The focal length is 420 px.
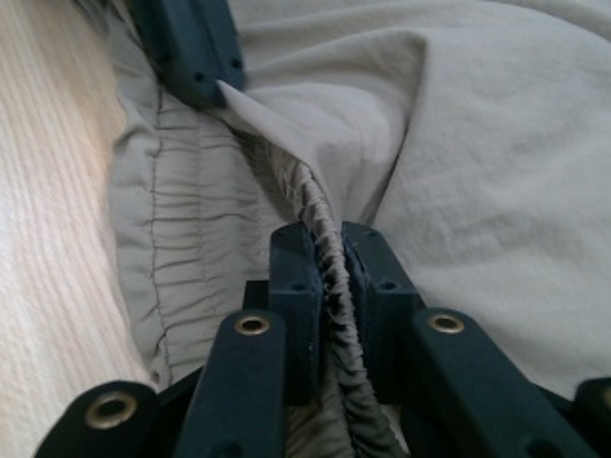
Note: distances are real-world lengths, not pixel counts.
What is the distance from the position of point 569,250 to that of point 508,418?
12.6 cm

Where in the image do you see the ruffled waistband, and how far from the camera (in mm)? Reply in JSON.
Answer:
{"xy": [331, 277], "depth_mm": 90}

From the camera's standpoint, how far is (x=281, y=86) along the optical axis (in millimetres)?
159

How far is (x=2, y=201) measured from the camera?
117 mm

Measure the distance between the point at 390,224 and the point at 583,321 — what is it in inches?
2.80

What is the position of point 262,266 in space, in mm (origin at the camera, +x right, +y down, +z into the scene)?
(-11, 10, 106)

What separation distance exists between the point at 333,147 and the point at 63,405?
0.102m

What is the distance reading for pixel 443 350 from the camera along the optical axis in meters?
0.063

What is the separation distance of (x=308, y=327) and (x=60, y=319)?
0.246ft

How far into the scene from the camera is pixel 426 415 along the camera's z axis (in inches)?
2.57

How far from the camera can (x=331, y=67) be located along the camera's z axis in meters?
0.171

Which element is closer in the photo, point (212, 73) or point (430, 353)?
point (430, 353)

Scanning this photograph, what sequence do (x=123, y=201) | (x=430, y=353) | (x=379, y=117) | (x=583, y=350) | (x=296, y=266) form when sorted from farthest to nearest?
(x=379, y=117) → (x=583, y=350) → (x=123, y=201) → (x=296, y=266) → (x=430, y=353)

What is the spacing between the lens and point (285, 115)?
0.448 ft

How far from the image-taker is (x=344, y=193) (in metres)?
0.133

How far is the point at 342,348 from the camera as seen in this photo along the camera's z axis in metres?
0.083

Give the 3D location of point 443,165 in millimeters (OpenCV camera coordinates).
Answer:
(52, -24, 160)

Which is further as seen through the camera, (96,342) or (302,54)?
(302,54)
